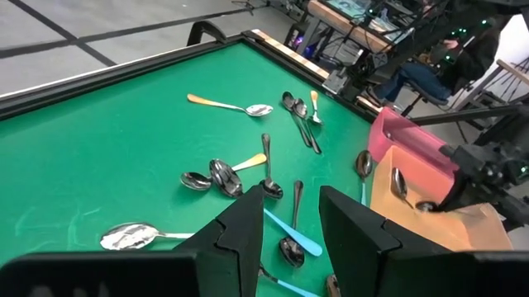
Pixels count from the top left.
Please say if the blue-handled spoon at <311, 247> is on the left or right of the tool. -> Right.
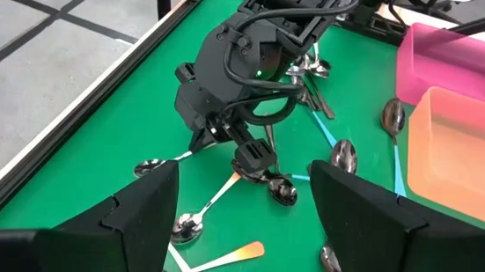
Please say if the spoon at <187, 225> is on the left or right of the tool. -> Left.
